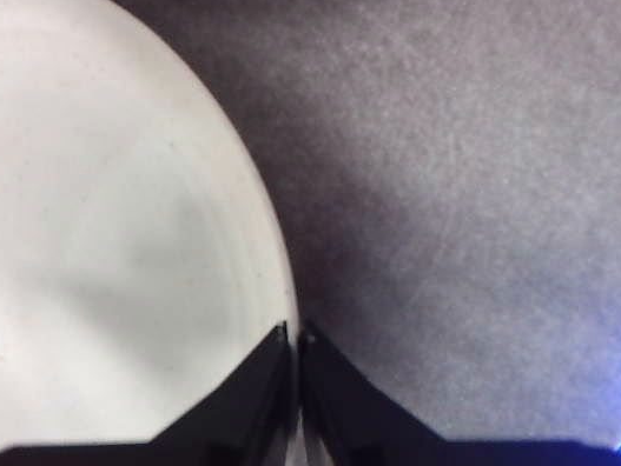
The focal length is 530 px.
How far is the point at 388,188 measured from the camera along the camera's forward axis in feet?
0.52

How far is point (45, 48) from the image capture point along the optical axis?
15.2 centimetres

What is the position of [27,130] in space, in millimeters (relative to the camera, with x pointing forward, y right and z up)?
(158, -85, 31)

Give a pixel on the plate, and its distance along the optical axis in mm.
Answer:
(61, 243), 163 mm

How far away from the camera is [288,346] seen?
0.12 metres

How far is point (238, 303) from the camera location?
154 millimetres

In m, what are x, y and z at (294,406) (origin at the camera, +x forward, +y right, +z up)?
(0.119, -0.004, -0.039)

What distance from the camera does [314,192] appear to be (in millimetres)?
156

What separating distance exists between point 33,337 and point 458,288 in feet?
0.43

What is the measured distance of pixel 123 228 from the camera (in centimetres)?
15.8

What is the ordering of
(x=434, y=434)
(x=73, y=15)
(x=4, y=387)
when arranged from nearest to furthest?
1. (x=434, y=434)
2. (x=73, y=15)
3. (x=4, y=387)

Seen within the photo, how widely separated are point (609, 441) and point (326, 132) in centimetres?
11.6

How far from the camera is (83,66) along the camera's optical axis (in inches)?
5.95

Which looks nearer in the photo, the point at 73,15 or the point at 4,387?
the point at 73,15

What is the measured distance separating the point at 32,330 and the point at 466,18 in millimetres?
160

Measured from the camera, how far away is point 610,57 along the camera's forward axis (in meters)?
0.15

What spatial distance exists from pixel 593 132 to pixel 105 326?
15.2cm
